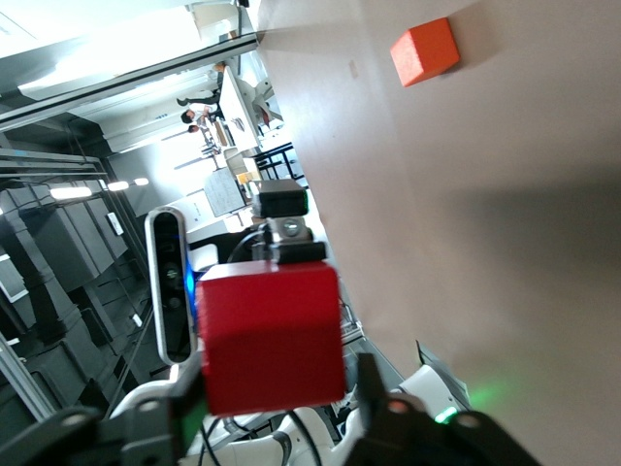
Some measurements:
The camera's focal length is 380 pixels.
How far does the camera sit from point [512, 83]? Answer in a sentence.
From where the picture was taken, point [512, 83] is about 14.2 in away.
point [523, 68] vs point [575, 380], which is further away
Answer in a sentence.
Between point [523, 68] and point [575, 380], the object deeper in the scene is point [575, 380].
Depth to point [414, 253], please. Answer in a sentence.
The camera sees point [414, 253] at a depth of 28.8 in.
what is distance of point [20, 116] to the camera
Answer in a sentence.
The camera sees point [20, 116] at a depth of 45.1 in.
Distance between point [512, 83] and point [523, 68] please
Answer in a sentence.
From point [512, 83] to point [523, 68] it is 0.7 in.
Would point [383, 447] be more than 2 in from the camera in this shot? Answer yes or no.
Yes.
